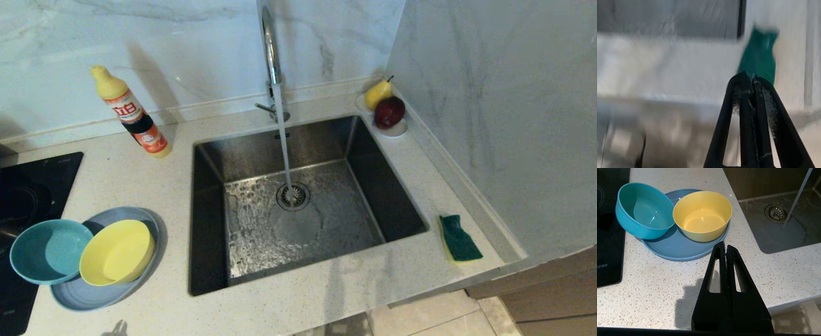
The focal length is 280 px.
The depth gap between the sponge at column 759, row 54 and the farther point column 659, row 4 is 23.9 centimeters.
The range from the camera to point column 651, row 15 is 70.7 centimeters.
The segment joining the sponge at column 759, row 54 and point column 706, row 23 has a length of 25.4 centimeters.
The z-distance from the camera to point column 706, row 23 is 69.0 centimeters.
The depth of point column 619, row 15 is 71.4 centimeters.
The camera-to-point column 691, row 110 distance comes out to 47.5 centimeters.
